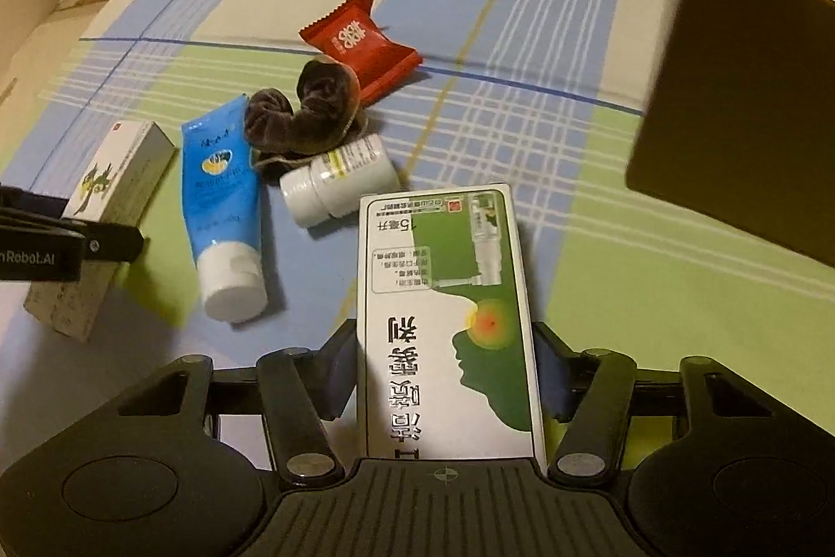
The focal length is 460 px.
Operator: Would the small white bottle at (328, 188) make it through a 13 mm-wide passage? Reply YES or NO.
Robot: NO
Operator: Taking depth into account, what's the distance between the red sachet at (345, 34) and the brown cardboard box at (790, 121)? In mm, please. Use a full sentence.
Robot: The distance from the red sachet at (345, 34) to the brown cardboard box at (790, 121) is 213 mm.
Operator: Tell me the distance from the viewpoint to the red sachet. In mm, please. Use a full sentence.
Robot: The red sachet has a depth from the camera of 231 mm.
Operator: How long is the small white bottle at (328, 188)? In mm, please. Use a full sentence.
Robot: From one end to the other, the small white bottle at (328, 188) is roughly 47 mm.
